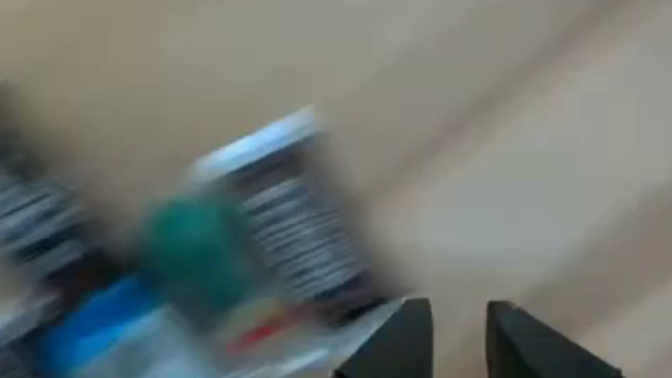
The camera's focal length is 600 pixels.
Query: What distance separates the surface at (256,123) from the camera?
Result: about 188 mm
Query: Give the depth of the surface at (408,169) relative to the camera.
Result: about 185 mm
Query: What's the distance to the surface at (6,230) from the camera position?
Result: about 168 mm
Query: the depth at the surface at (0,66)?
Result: about 192 mm
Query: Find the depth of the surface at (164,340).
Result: about 174 mm
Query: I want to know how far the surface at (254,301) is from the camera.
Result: about 175 mm
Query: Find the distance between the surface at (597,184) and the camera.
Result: about 182 mm
